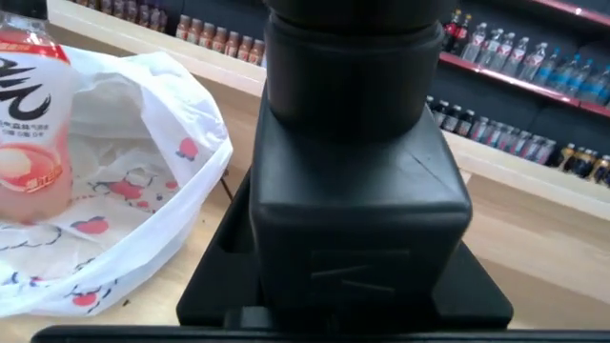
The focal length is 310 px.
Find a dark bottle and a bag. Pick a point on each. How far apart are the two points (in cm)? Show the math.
Dark bottle: at (460, 41), depth ≈ 170.1 cm
Bag: at (128, 110), depth ≈ 40.0 cm
Gap in the image plane ≈ 127.5 cm
Depth gap = 170.1 - 40.0 = 130.1 cm
Distance = √(gap in the image plane² + depth gap²) = √(127.5² + 130.1²) = 182.2 cm
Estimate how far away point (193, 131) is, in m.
0.317
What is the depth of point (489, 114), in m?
1.771
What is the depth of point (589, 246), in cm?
46.3
